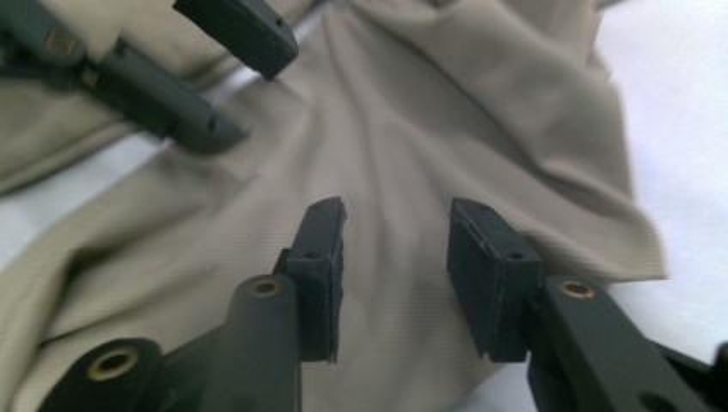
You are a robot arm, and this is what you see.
Check the photo: how much farther is the spot at pixel <306, 150> than the spot at pixel <474, 361>? How much farther the spot at pixel <306, 150> is than the spot at pixel <474, 361> from the camera: 36 mm.
Depth reading at the cloth @ <430, 110>? The cloth @ <430, 110> sits 130 mm from the camera.
What's the additional depth of the spot at pixel <366, 129> compared with the spot at pixel <431, 344>? The depth of the spot at pixel <366, 129> minus the depth of the spot at pixel <431, 344> comes out to 39 mm.
Which one is more in the foreground, the spot at pixel <606, 134> or the spot at pixel <42, 139>? Between the spot at pixel <606, 134> and the spot at pixel <42, 139>, the one more in the foreground is the spot at pixel <606, 134>.
At what distance from the camera does the spot at pixel <244, 301> appear? The depth of the spot at pixel <244, 301> is 63 mm.
Measure the spot at pixel <366, 129> to the spot at pixel <306, 150>, straight line. distance from the spot at pixel <366, 129> to the spot at pixel <306, 150> is roughly 22 mm
